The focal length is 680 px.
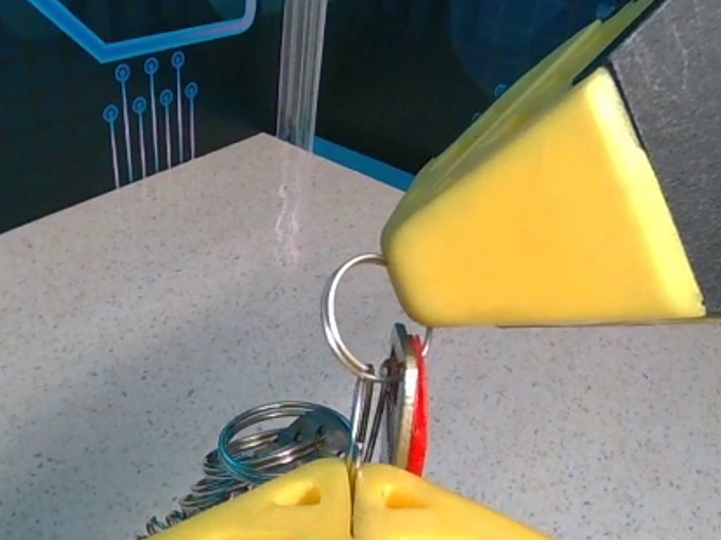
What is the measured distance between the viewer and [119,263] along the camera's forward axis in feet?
2.02

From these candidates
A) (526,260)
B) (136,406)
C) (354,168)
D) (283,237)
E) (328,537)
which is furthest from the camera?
(354,168)

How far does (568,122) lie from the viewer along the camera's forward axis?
8.6 centimetres

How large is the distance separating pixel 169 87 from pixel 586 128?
71.3 cm

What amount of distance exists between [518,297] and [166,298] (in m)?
0.53

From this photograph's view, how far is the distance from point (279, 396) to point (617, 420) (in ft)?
0.85

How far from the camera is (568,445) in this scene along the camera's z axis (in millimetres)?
500

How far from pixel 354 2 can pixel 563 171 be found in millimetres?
789

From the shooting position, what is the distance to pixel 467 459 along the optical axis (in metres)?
0.48

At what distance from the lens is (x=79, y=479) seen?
1.385ft

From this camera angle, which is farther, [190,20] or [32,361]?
[190,20]

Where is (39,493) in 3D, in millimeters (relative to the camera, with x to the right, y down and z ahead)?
(-197, 137, 410)

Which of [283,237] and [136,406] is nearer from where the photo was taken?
[136,406]

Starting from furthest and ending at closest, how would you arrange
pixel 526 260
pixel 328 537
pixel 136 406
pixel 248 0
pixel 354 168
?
pixel 354 168 → pixel 248 0 → pixel 136 406 → pixel 526 260 → pixel 328 537

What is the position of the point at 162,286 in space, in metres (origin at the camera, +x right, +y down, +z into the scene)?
(-0.175, 0.014, 0.596)

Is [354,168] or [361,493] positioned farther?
[354,168]

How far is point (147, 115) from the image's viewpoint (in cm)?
72.4

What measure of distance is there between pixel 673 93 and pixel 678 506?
453 mm

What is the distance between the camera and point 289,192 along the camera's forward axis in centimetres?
76.9

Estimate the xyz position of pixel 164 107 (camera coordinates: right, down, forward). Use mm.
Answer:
(-217, -180, 740)

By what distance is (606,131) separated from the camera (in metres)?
0.09

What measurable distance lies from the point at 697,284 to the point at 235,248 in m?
0.60

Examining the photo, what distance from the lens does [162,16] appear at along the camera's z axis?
2.257 ft
